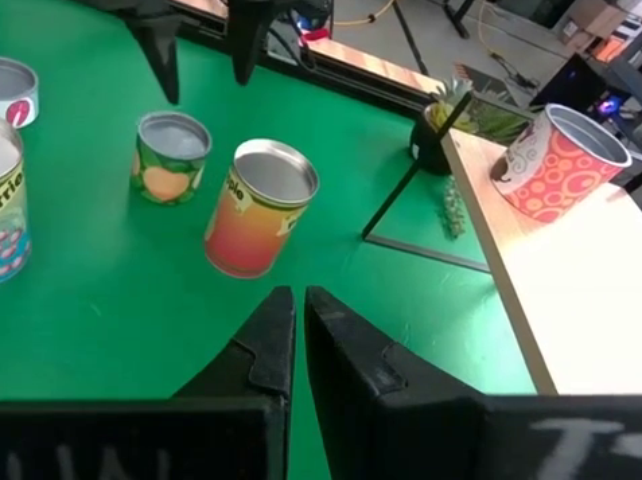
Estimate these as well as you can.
Along its longest axis, how long is the taller orange can?
Around 11.9 cm

How wide must the gripper open to fit around the taller orange can?
Around 6.3 cm

